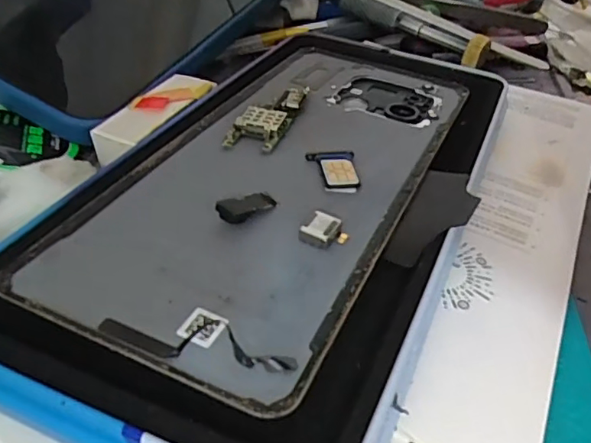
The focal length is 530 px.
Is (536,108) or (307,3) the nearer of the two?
(536,108)

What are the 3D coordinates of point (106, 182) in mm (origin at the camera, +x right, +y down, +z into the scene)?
(-51, -10, 148)

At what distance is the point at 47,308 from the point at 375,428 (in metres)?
0.073

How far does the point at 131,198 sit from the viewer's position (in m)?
0.144

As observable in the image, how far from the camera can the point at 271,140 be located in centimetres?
16.9

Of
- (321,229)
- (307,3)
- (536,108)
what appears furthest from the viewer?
(307,3)

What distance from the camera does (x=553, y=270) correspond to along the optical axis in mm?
150

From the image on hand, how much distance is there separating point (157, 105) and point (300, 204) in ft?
0.230

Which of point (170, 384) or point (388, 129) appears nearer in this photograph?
point (170, 384)

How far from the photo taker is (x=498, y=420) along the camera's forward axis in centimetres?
11.1

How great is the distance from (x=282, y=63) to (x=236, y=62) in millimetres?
50

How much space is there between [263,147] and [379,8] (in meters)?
0.154

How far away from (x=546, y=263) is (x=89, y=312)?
123mm

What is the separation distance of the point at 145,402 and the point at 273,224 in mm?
56

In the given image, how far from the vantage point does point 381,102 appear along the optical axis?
0.664ft

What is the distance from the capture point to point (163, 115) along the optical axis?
0.179m

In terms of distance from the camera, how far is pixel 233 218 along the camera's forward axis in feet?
0.449

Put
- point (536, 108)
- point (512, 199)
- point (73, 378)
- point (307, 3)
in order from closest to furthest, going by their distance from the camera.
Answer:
point (73, 378) < point (512, 199) < point (536, 108) < point (307, 3)

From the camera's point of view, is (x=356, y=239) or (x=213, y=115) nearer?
(x=356, y=239)

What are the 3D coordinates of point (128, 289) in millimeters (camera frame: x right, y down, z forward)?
(-37, 15, 122)

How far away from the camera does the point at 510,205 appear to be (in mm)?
172

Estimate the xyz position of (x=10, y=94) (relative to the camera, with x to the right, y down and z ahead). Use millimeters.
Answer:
(-94, -42, 183)

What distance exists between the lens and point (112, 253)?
0.131 meters
